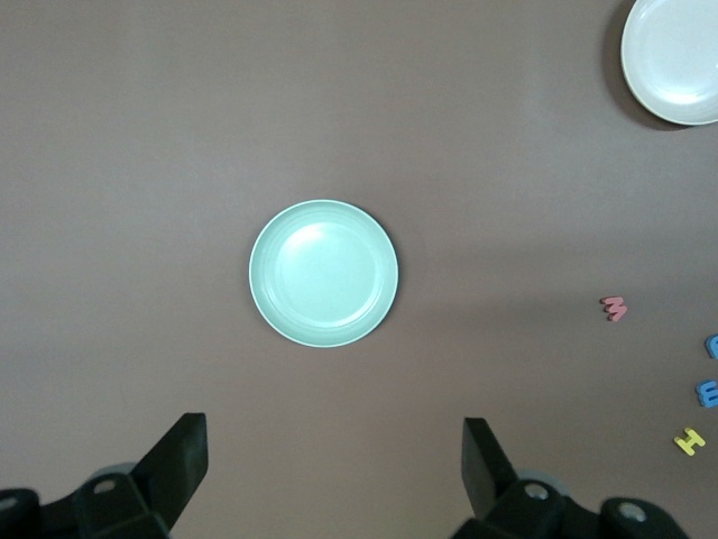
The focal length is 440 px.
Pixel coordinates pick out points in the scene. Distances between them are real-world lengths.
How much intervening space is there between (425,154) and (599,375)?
40.3cm

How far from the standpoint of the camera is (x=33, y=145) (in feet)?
1.910

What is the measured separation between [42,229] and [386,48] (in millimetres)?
531

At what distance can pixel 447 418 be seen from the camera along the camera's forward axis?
63.2 centimetres

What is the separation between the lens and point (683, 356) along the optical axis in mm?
620

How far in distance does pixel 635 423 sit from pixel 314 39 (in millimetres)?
705

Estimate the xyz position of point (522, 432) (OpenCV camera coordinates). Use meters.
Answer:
(0.234, 0.232, 0.634)

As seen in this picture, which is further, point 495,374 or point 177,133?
point 495,374

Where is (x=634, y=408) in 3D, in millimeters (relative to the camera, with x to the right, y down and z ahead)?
(397, 195, 630)

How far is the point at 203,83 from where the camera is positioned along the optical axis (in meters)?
0.572

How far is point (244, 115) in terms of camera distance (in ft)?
1.895

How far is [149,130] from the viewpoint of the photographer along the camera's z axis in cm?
58.0

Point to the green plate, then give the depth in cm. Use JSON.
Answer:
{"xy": [323, 273], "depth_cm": 60.1}

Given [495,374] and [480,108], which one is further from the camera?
[495,374]

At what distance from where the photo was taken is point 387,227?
0.597 m

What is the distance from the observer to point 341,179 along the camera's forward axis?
1.931 feet

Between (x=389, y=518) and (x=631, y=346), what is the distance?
43.5cm
